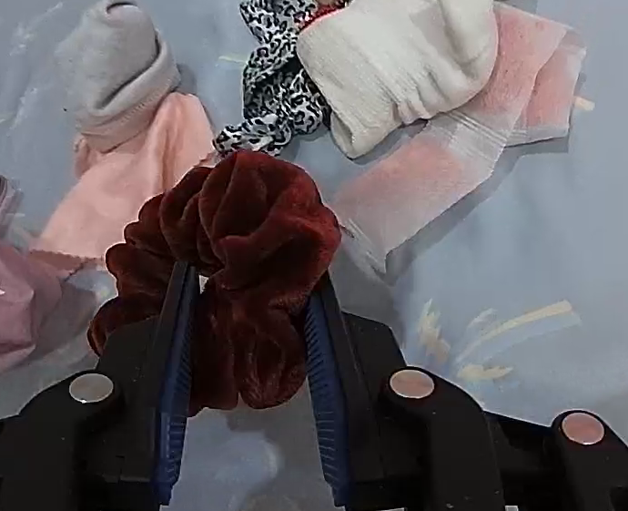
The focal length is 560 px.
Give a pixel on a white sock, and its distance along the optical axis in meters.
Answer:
[411,53], 0.179 meters

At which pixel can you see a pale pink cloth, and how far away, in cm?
(138, 171), 22.5 cm

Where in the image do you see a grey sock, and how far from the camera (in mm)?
(120, 57), 211 mm

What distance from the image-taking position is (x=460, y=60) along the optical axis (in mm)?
167

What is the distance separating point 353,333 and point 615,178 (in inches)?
4.83

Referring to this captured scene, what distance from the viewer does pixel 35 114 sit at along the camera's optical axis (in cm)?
29.6

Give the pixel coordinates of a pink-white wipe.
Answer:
(484, 117)

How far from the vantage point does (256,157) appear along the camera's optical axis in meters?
0.120

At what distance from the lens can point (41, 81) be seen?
1.010 feet

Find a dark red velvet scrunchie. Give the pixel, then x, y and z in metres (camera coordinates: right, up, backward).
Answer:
(238, 226), at (-0.016, 0.006, -0.119)

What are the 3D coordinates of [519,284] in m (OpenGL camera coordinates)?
(0.064, -0.011, -0.169)

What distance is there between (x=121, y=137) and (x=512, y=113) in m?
0.163

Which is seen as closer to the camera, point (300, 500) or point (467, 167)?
point (300, 500)

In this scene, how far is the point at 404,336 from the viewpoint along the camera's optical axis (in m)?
0.175

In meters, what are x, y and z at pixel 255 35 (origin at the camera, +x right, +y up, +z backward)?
(-0.027, 0.104, -0.253)

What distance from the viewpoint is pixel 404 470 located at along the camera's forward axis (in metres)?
0.075

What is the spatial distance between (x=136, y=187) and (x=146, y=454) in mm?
166

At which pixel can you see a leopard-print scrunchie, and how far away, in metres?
[279, 71], 0.220 metres

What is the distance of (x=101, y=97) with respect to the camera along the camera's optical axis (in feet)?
0.703

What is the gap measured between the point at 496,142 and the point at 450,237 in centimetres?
3.4

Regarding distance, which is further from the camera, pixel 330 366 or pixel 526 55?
pixel 526 55

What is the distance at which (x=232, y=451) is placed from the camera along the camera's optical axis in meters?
0.179

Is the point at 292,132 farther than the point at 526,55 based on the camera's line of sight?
Yes
